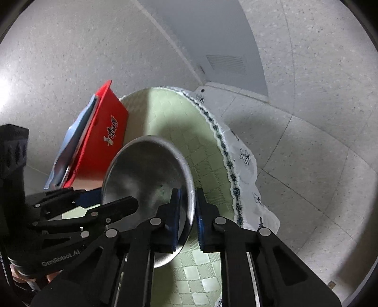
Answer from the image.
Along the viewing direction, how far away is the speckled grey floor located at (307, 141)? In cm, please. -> 79.1 centimetres
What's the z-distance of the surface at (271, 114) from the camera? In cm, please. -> 103.1 centimetres
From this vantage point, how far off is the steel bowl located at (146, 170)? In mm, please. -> 155 millimetres
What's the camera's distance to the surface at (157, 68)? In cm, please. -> 124.0 centimetres
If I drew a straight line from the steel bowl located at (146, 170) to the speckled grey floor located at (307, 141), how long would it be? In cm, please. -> 111.2 centimetres
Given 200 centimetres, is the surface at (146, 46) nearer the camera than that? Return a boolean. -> true
